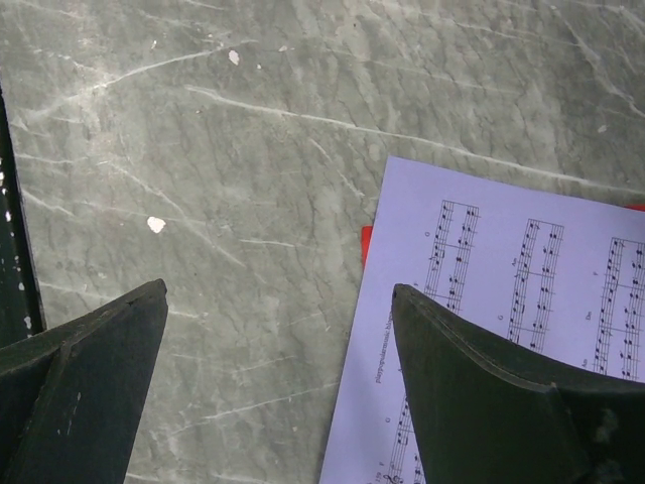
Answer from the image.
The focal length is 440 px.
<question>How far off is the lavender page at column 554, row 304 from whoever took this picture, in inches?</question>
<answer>10.4</answer>
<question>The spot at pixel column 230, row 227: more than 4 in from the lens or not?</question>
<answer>yes</answer>
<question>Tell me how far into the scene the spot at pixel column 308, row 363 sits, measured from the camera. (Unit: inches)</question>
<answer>10.1</answer>
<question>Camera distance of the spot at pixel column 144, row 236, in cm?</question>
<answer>24.5</answer>
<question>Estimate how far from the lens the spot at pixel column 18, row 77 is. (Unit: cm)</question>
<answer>23.5</answer>
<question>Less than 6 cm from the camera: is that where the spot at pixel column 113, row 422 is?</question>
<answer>no</answer>
